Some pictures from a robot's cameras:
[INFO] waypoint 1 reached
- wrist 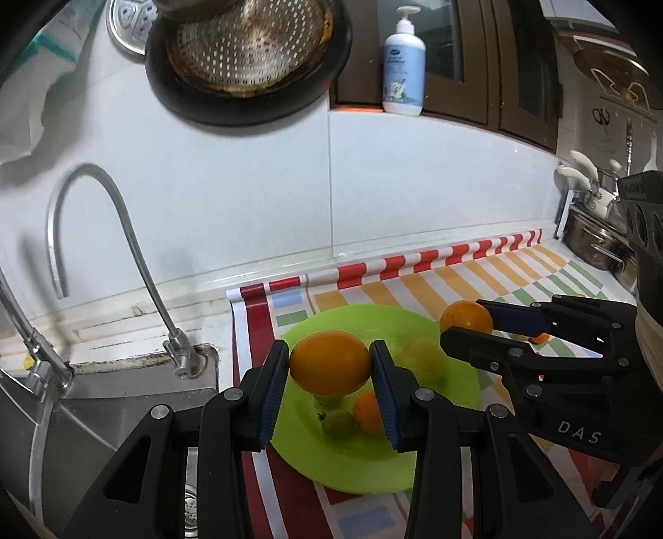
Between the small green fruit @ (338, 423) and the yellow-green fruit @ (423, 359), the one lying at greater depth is the yellow-green fruit.
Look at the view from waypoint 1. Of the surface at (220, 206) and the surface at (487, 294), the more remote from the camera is the surface at (487, 294).
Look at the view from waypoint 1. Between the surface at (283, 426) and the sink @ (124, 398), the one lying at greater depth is the sink @ (124, 398).
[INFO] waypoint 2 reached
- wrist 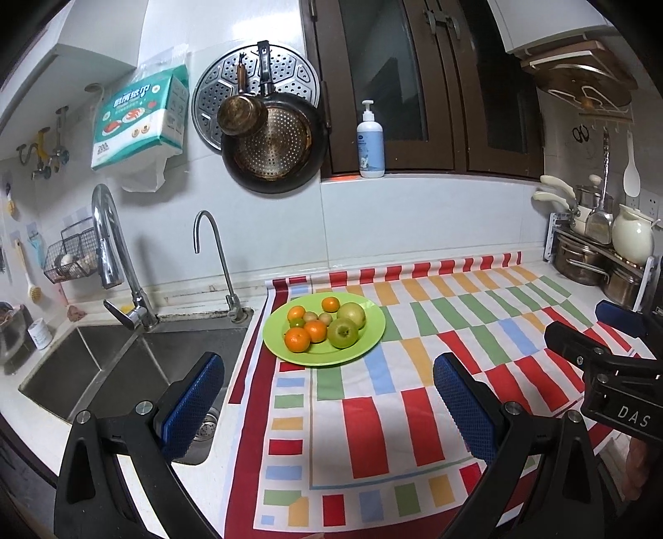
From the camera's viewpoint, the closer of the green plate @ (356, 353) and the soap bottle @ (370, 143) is the green plate.
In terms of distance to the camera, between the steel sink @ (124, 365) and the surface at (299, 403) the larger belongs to the steel sink @ (124, 365).
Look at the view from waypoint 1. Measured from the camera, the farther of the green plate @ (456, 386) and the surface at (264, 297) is the surface at (264, 297).
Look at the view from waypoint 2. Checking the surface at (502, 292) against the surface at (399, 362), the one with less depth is the surface at (399, 362).
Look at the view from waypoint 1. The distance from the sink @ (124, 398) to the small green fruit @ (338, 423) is 28.4 cm.
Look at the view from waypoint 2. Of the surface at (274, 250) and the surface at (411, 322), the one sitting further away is the surface at (274, 250).
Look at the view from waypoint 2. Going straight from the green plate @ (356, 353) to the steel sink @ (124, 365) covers 52.0 cm.
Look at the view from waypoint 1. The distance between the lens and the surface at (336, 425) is 18.6 cm.
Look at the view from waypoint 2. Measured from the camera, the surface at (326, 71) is 47.2 cm away.
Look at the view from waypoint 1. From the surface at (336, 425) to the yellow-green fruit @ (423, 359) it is 9.8 cm.
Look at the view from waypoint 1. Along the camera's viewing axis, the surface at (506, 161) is 36.8 cm out.
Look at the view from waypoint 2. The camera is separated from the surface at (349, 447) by 25.0 cm.
